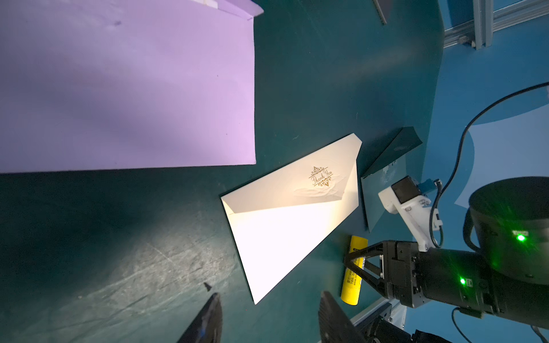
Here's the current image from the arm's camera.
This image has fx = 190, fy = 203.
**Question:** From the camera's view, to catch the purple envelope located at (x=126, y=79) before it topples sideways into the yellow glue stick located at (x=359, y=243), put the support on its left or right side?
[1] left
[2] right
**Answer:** 2

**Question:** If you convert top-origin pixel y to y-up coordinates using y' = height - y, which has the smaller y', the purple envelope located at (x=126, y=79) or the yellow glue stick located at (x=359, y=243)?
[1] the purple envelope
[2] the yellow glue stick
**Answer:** 2

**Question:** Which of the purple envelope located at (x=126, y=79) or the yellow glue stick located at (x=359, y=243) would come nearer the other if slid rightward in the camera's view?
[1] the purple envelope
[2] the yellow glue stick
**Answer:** 1

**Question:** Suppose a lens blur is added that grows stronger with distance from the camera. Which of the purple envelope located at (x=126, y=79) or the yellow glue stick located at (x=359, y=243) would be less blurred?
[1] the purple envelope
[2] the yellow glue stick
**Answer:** 1

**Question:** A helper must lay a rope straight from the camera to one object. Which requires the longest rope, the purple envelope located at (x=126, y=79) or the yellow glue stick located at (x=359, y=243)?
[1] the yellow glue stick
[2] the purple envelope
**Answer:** 1

